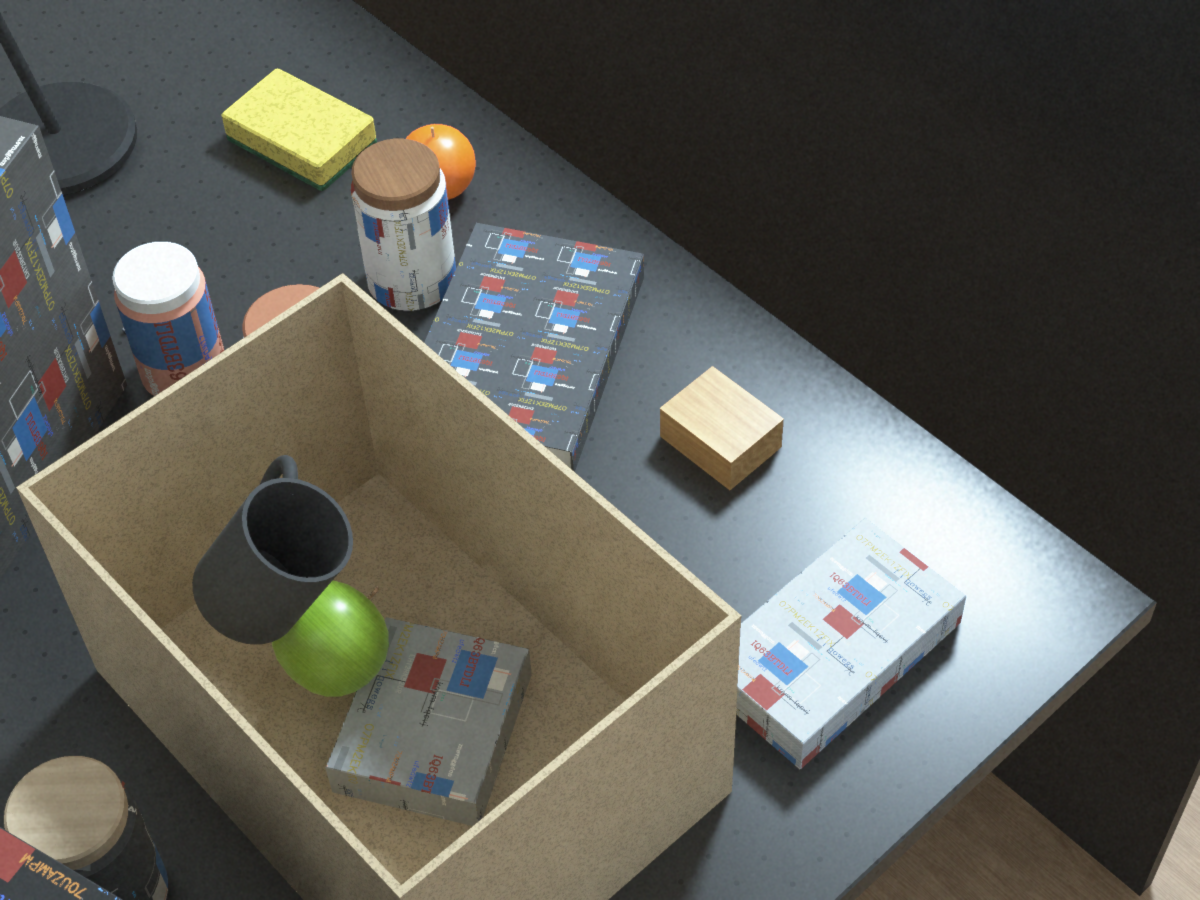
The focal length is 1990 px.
How wide does the hand have to open to take the block at x=721, y=427? Report lengths in m. 0.08 m
Check the length of the jar at x=403, y=223. Report lengths in m. 0.14 m
Find the true width of the jar at x=403, y=223. Report lengths in m. 0.07 m
What depth would a depth sensor at the camera report for the block at x=721, y=427? Report lengths in m. 1.49 m
Could you estimate how far the book is from the camera? Report lengths in m. 1.57 m
